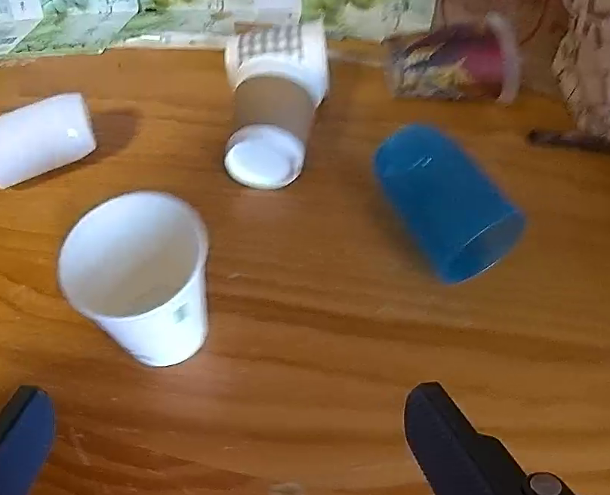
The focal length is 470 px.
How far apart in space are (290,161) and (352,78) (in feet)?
0.552

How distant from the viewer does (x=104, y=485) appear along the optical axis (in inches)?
8.59

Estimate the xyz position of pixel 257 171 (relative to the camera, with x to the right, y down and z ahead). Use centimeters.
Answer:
(-3.4, -5.5, 33.6)

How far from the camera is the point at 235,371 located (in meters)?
0.266

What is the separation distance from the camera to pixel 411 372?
0.271 meters

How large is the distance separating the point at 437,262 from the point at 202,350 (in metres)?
0.157

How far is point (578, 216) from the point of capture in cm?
35.4

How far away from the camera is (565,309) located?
302 mm

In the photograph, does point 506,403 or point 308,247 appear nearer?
point 506,403

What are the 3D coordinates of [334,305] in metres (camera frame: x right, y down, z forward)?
(0.019, 0.037, 0.294)

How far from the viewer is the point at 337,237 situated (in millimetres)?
326

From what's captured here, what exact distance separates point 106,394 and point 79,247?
3.72 inches

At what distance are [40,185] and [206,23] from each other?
0.945 ft

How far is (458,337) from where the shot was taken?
0.939 feet

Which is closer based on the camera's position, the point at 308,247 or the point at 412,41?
the point at 308,247

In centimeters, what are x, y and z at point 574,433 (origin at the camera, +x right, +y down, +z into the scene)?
(18.1, 11.7, 25.0)

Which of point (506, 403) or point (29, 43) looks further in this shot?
point (29, 43)

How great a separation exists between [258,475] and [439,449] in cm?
16.9

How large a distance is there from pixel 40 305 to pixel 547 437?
34.8 centimetres

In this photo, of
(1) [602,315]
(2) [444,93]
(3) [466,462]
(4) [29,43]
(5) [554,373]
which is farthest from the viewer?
(4) [29,43]

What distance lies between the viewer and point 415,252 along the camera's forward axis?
0.322 metres

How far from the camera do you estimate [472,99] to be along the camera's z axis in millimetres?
417

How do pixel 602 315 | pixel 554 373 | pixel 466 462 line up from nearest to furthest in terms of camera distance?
1. pixel 466 462
2. pixel 554 373
3. pixel 602 315
